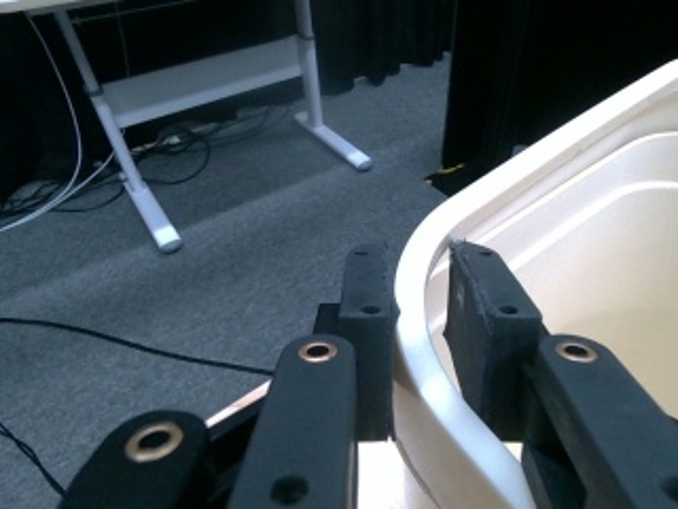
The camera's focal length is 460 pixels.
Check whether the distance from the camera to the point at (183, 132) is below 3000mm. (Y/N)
Y
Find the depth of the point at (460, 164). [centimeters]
160.8cm
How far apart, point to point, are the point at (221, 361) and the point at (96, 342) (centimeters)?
34.7cm
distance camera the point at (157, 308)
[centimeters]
131.6cm
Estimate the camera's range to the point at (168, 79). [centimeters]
157.3cm
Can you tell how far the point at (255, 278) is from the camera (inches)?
54.0in
